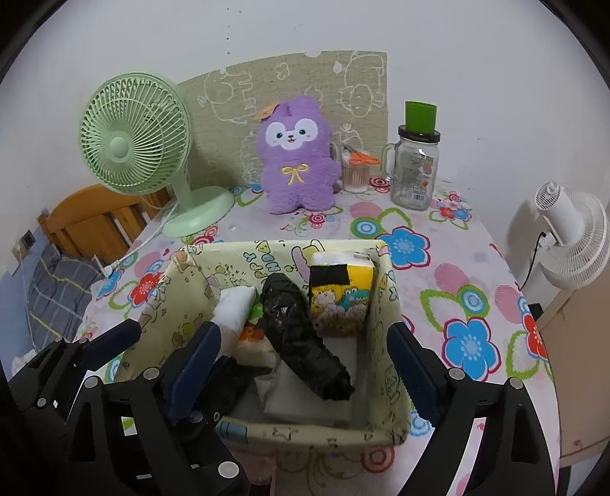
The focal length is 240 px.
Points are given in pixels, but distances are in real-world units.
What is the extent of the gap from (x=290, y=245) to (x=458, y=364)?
0.21 metres

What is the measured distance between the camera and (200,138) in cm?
44.6

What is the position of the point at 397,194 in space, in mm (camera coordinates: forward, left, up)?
(375, -165, 117)

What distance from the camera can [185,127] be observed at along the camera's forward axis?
0.880 feet

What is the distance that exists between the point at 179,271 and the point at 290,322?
0.12 meters

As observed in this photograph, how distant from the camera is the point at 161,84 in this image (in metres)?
0.20

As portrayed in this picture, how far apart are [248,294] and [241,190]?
358 mm

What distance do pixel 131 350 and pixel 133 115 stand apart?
0.30m

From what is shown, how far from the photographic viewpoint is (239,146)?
18.14 inches

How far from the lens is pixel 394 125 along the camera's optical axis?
398mm

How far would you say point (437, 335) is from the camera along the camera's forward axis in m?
0.21

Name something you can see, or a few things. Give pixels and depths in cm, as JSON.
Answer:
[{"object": "flowered tablecloth", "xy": [457, 275], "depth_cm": 26.5}, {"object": "yellow cartoon-print box", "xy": [341, 301], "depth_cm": 18.5}, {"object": "purple plush", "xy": [295, 156], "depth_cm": 35.8}]

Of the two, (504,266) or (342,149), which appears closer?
(504,266)

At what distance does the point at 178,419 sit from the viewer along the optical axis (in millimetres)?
59

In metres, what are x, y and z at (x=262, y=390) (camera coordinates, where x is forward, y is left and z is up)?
(0.168, 0.033, -0.105)

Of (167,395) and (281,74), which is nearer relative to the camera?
(167,395)

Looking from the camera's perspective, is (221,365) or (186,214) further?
(186,214)

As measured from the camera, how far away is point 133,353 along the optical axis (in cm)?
13.5
